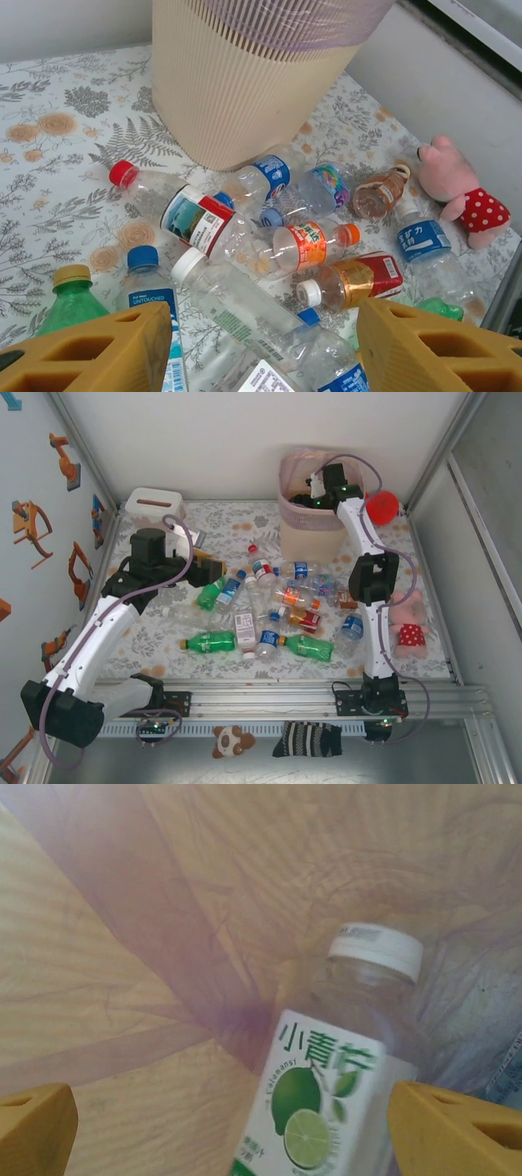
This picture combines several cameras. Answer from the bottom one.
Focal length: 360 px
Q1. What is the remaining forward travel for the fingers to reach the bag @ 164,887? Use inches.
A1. 1.6 in

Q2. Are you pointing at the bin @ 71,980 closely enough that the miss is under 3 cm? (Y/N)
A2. N

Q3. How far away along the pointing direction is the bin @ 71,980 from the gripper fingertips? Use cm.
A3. 2.2 cm

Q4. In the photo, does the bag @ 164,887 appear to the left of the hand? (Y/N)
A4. Y

